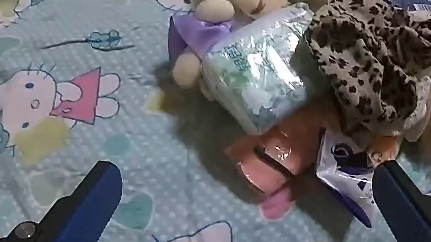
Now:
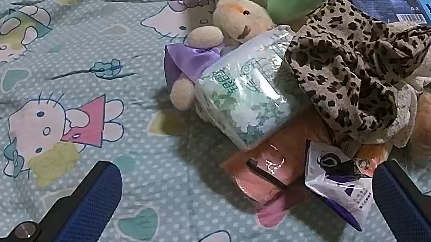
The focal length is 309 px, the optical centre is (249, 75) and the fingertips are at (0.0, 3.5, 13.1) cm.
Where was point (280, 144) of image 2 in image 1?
[290, 131]
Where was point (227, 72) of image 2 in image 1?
[240, 47]
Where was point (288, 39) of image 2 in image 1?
[306, 18]
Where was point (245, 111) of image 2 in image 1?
[258, 91]
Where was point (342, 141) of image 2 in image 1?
[354, 131]
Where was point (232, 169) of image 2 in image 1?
[237, 155]
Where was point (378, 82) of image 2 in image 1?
[400, 70]
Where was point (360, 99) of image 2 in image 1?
[382, 87]
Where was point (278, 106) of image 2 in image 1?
[294, 88]
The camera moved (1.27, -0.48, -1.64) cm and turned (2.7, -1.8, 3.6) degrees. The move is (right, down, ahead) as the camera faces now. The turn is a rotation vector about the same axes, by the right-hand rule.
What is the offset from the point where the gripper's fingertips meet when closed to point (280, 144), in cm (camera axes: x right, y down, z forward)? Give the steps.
Match in image 1: (290, 131)
Lens distortion: small
With the camera's turn undone = (290, 131) rotated by (-2.7, 1.8, -3.6) degrees = (304, 143)
Shift in x = 304 − 280 = 24 px
Pixels from centre = 304 − 249 = 55 px
Depth = (focal length × move right − pixels from centre × move ahead) / shift = (309 × 1.27 − 55 × (-1.64)) / 24 = (392.43 − (-90.2)) / 24 = 482.63 / 24 = 20.1 cm
Right of the camera = (x − centre x) × depth / focal length = (280 − 249) × 20.1 / 309 = 2.0 cm
Down from the camera = (y − centre y) × depth / focal length = (144 − 75) × 20.1 / 309 = 4.5 cm
From the fingertips = (right, down, depth) − fingertips = (2.0, 4.5, 20.1) − (0.0, 3.5, 13.1) = (2.0, 1.0, 7.0) cm
Between the fingers? no
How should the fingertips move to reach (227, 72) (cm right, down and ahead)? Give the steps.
Match in image 1: (240, 47)
Lens distortion: small
With the camera's turn undone = (240, 47) rotated by (-2.7, 1.8, -3.6) degrees = (248, 62)
Shift in x = 248 − 227 = 21 px
Pixels from centre = 248 − 249 = -1 px
Depth = (focal length × move right − pixels from centre × move ahead) / shift = (309 × 1.27 − (-1) × (-1.64)) / 21 = (392.43 − 1.64) / 21 = 390.79 / 21 = 18.6 cm
Right of the camera = (x − centre x) × depth / focal length = (227 − 249) × 18.6 / 309 = -1.3 cm
Down from the camera = (y − centre y) × depth / focal length = (72 − 75) × 18.6 / 309 = -0.2 cm
From the fingertips = (right, down, depth) − fingertips = (-1.3, -0.2, 18.6) − (0.0, 3.5, 13.1) = (-1.3, -3.7, 5.5) cm
Between the fingers? no
